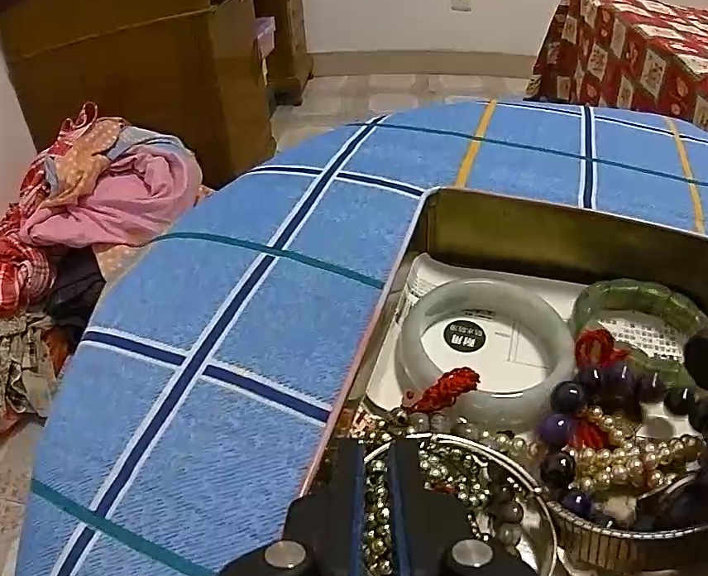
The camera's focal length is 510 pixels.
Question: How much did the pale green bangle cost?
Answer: Can't tell from the photo.

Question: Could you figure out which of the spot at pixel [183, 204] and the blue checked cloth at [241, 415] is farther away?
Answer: the spot at pixel [183, 204]

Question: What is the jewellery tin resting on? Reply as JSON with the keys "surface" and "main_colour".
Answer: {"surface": "cloth-covered surface", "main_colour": "blue"}

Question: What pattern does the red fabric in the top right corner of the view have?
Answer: It has a patchwork-like pattern of red and pale squares.

